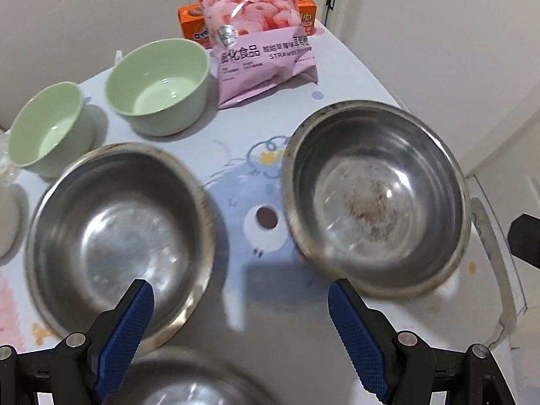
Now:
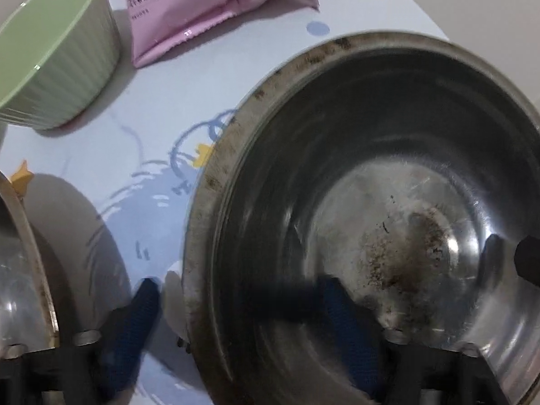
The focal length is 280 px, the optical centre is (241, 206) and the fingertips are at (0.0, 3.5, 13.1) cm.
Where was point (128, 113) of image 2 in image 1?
[216, 133]
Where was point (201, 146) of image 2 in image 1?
[263, 153]
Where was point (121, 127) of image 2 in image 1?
[213, 140]
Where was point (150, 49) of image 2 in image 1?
[229, 100]
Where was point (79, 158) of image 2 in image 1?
[186, 155]
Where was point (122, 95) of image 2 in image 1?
[211, 123]
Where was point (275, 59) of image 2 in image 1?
[296, 111]
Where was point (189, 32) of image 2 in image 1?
[252, 93]
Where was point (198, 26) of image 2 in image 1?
[257, 90]
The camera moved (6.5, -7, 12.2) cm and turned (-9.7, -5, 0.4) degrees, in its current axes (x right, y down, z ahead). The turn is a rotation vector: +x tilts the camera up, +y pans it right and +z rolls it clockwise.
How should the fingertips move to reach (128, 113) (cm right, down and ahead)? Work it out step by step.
Match in image 1: (216, 133)
Lens distortion: too large to triangulate
Estimated depth ≈ 14.9 cm
Right of the camera ≈ -6.7 cm
Down from the camera ≈ -5.5 cm
From the fingertips = (right, down, depth) - fingertips = (-6.7, -5.5, 14.9) - (0.0, 3.5, 13.1) = (-6.7, -9.0, 1.8) cm
Is that point where the fingertips would close? no
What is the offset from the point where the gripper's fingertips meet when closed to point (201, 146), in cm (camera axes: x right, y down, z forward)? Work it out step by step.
Match in image 1: (263, 153)
Lens distortion: small
Corrected for the turn = (263, 153) rotated by (9.7, 5, -0.4) degrees = (289, 101)
Disparity in x = 289 - 201 = 88 px
Pixels from centre = 289 - 241 = 48 px
Depth = (focal length * move right - pixels from centre * move ahead) / disparity = (280 * 6.5 - 48 * 12.2) / 88 = (1820 - 585.6) / 88 = 1234.4 / 88 = 14.0 cm
Right of the camera = (x - centre x) * depth / focal length = (201 - 241) * 14.0 / 280 = -2.0 cm
Down from the camera = (y - centre y) * depth / focal length = (146 - 206) * 14.0 / 280 = -3.0 cm
From the fingertips = (right, down, depth) - fingertips = (-2.0, -3.0, 14.0) - (0.0, 3.5, 13.1) = (-2.0, -6.5, 0.9) cm
Is that point where the fingertips would close? no
